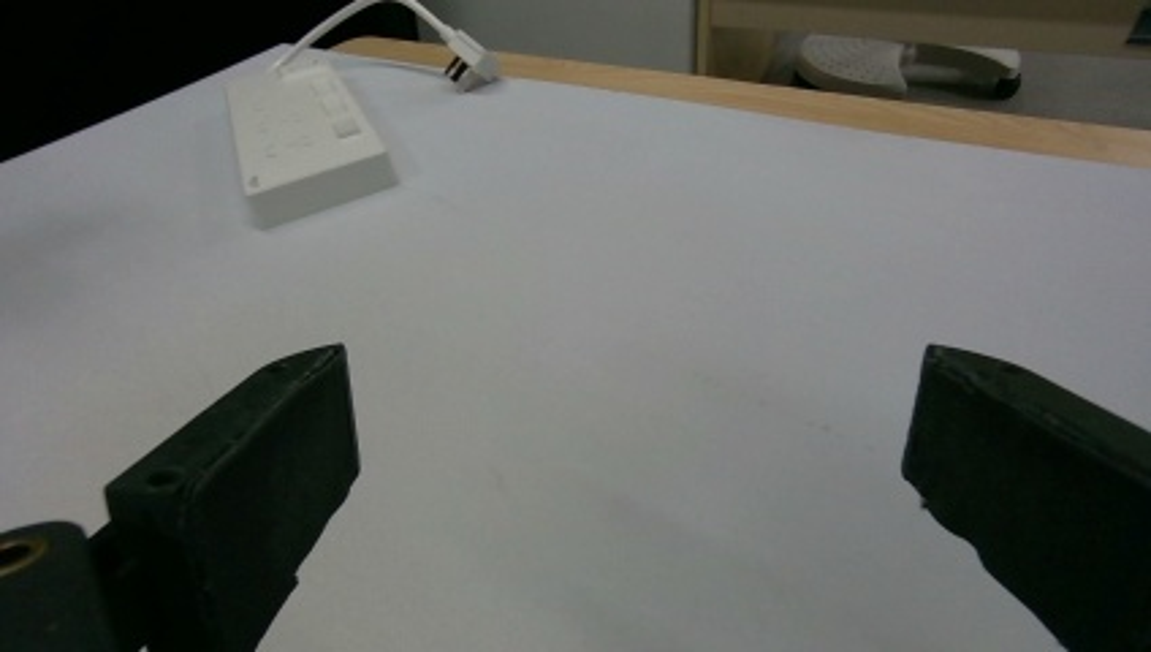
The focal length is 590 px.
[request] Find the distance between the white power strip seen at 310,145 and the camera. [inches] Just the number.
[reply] 15
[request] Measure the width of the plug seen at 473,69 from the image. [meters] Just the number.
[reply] 0.04
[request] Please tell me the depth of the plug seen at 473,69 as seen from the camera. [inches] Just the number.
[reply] 18
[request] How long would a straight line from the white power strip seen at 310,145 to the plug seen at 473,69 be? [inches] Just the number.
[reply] 6
